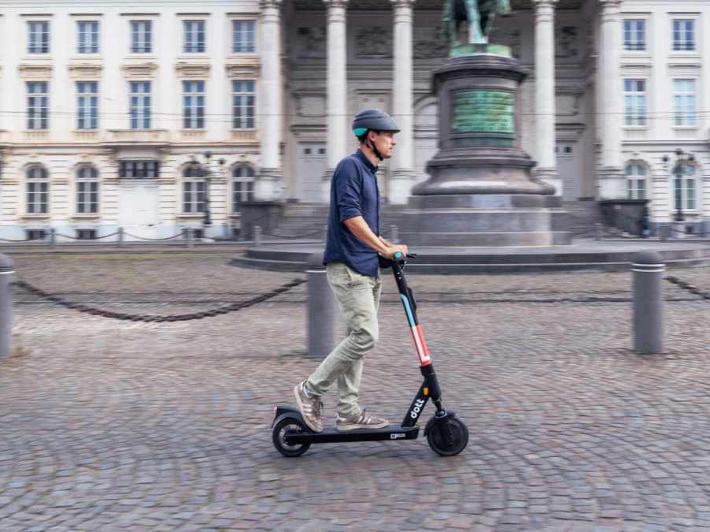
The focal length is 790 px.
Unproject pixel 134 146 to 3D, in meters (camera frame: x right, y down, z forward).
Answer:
(-13.54, -7.37, 49.22)

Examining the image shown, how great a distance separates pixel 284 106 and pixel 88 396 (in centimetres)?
4743

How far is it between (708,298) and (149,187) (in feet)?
147

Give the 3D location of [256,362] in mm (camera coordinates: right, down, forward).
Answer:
(-921, 904, 7491)

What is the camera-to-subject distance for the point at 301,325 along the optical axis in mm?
9820

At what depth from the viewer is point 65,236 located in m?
47.5

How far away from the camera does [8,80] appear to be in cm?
5021

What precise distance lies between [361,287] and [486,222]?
14.2 metres

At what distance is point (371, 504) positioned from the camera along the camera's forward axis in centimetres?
377

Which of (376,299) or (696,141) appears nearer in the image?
(376,299)

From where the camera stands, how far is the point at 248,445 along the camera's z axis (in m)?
4.76

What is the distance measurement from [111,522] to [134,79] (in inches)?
1969

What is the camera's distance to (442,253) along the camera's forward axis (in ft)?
53.0

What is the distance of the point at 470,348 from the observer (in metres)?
8.00

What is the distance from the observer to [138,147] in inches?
1944

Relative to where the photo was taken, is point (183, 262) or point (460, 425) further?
point (183, 262)

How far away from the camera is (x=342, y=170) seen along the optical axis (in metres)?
4.36

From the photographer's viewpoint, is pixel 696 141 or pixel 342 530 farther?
pixel 696 141

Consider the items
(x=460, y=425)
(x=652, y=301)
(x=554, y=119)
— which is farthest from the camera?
(x=554, y=119)

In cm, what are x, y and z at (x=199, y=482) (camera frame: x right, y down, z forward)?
(-80, 112, 411)

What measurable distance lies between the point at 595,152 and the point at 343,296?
48739 mm

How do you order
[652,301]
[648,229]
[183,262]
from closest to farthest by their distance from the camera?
[652,301], [183,262], [648,229]

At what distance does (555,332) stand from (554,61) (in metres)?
47.3
